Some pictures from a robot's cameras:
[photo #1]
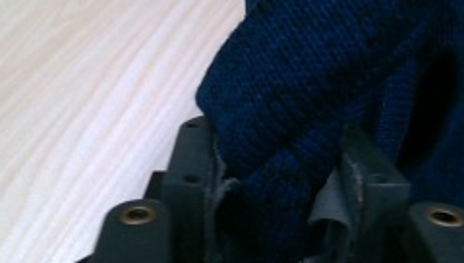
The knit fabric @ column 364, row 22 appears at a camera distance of 84 millimeters.
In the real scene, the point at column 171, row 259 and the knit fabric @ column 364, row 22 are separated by 58 millimeters, point to point.
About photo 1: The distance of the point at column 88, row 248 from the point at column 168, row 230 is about 170 millimeters.
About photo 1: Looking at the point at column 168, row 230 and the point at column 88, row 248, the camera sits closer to the point at column 168, row 230.
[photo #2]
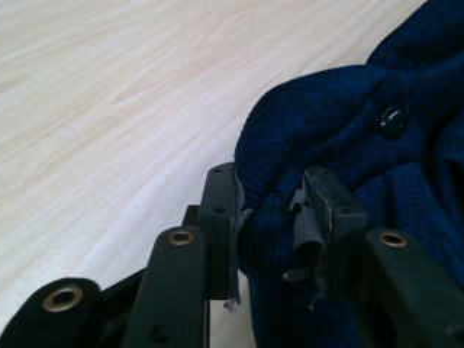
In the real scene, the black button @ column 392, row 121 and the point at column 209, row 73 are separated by 156 millimeters, point to point.
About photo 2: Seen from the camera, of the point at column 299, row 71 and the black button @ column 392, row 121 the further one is the point at column 299, row 71.
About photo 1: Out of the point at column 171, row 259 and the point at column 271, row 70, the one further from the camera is the point at column 271, row 70.
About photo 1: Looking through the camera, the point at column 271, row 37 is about 90 millimeters away.
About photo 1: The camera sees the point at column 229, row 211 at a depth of 96 millimeters.
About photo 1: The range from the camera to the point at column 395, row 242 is 76 millimeters.
